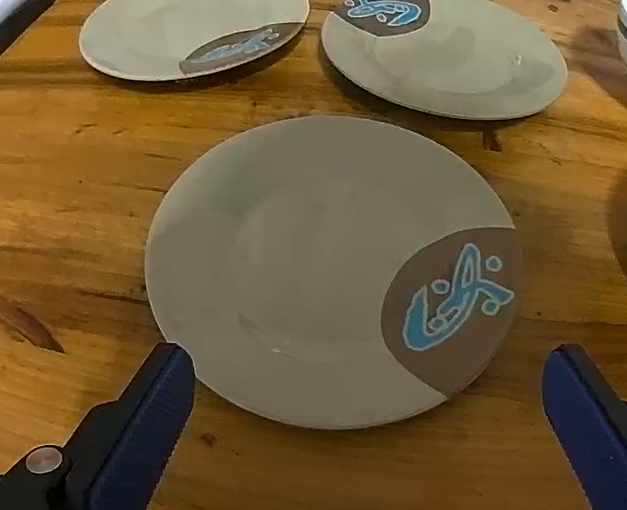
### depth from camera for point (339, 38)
28.9 centimetres

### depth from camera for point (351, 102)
28.1 centimetres

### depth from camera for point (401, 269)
21.1 centimetres

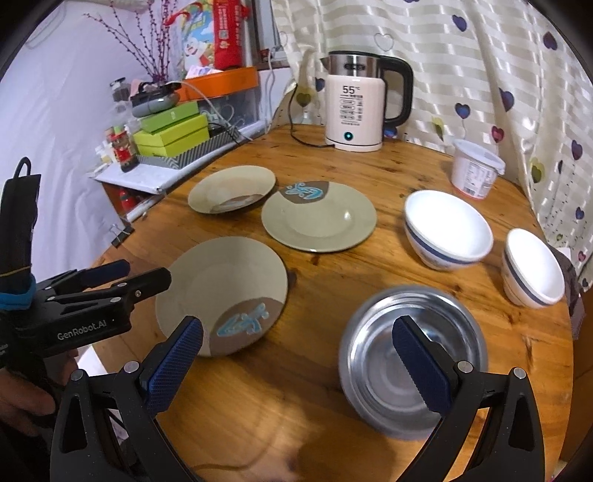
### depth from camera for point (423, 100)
43.6 centimetres

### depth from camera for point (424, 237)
19.3 centimetres

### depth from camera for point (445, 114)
44.3 centimetres

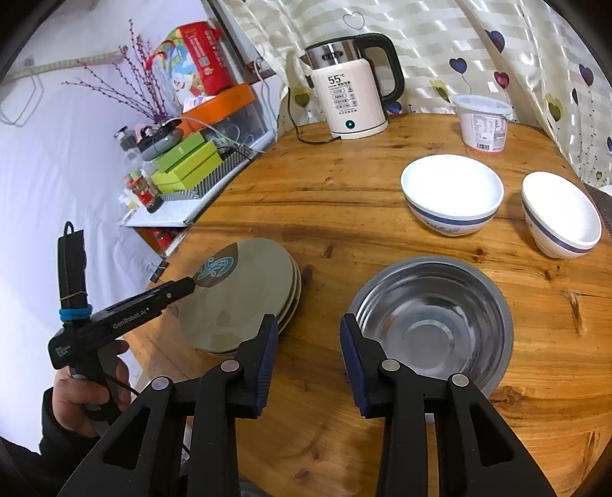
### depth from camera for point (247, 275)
26.9 centimetres

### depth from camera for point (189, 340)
21.9 centimetres

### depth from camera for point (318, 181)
39.6 centimetres

